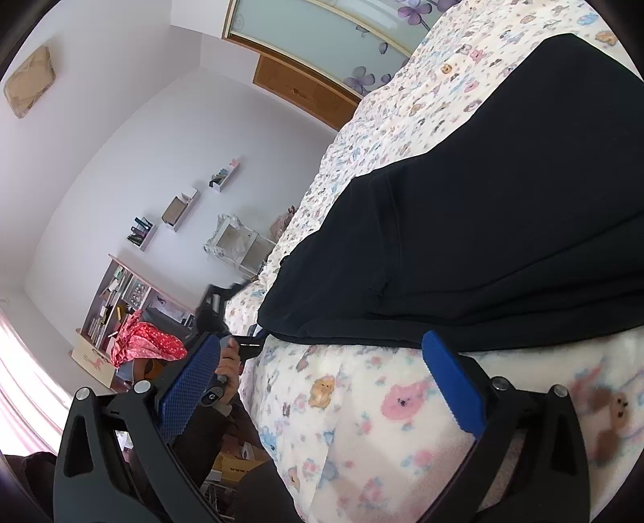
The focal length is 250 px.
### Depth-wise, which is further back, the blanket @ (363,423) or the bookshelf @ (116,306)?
The bookshelf

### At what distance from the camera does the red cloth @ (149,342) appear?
105 cm

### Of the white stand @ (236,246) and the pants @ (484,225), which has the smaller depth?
The pants

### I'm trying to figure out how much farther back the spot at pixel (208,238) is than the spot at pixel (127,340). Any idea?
130 cm

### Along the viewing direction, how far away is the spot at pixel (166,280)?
209 cm

